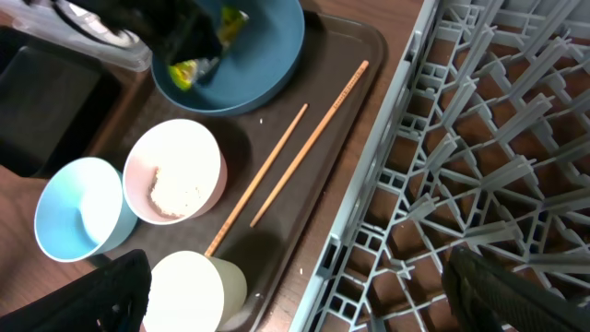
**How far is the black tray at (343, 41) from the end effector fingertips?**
0.35 metres

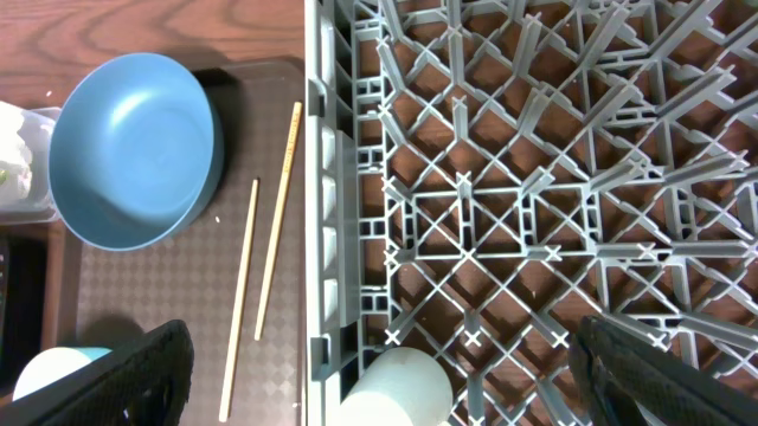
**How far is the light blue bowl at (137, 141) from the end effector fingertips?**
0.45 metres

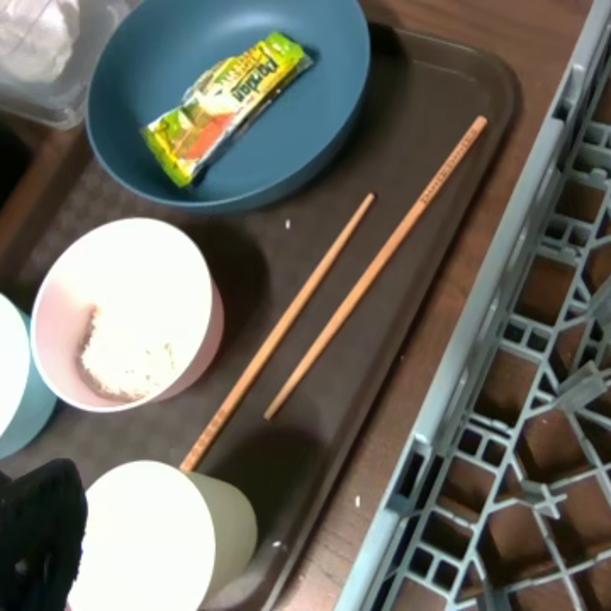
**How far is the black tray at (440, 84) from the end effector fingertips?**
0.35 metres

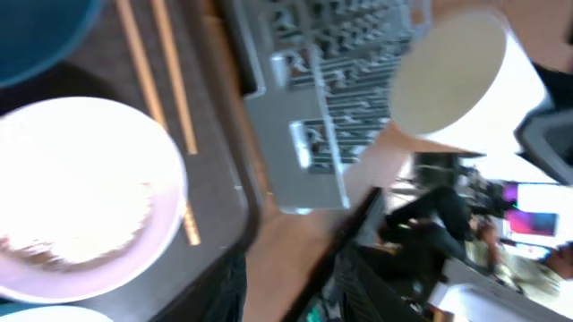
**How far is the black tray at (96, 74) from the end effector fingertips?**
0.21 metres

